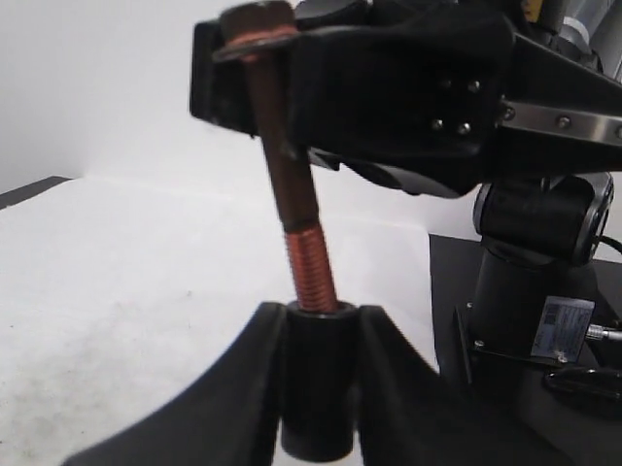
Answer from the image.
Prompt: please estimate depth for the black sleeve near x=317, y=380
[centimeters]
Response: Maybe 10.4 centimeters.

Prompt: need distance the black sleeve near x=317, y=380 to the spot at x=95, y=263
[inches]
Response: approx 20.6 inches

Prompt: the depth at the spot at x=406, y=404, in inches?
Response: 3.0 inches from the camera.

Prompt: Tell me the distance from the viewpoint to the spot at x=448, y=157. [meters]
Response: The camera is 0.133 meters from the spot at x=448, y=157.

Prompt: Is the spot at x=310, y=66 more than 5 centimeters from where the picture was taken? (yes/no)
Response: yes

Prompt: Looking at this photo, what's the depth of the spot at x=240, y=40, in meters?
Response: 0.099 meters or so.

